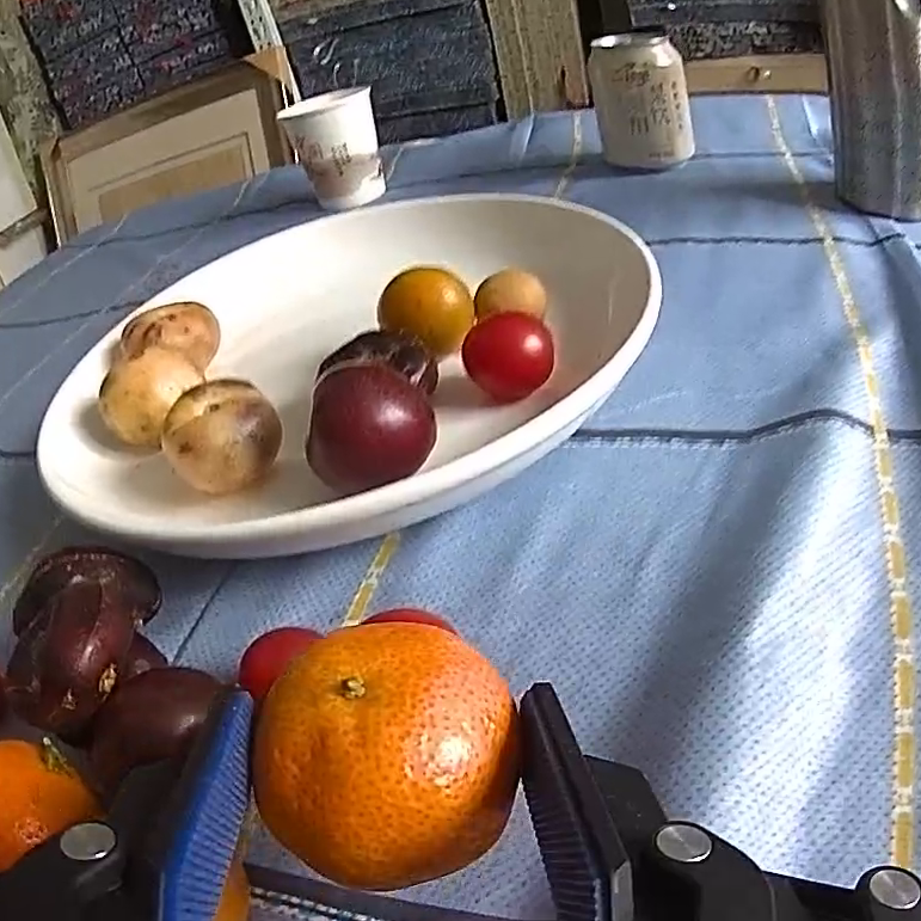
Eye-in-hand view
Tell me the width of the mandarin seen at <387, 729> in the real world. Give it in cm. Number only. 4.1
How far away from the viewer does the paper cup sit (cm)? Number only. 48.2
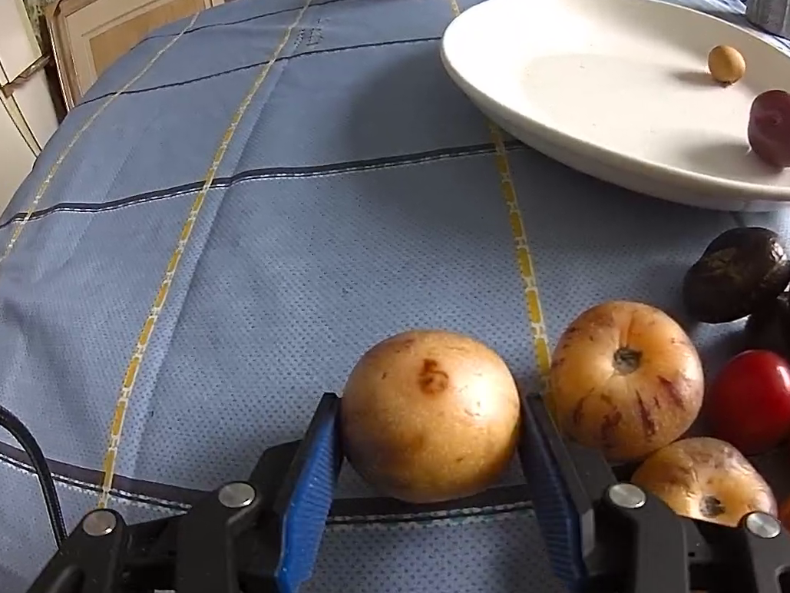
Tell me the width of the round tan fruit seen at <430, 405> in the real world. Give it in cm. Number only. 4.3
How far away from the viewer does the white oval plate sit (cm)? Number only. 25.9
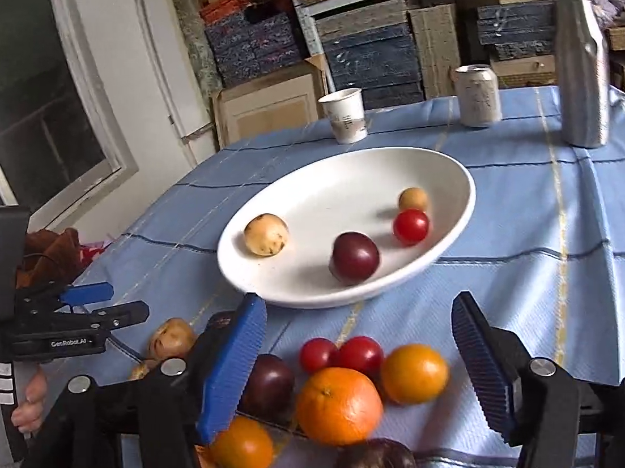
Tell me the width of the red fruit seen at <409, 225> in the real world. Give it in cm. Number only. 3.1
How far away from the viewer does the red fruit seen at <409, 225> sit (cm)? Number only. 28.7
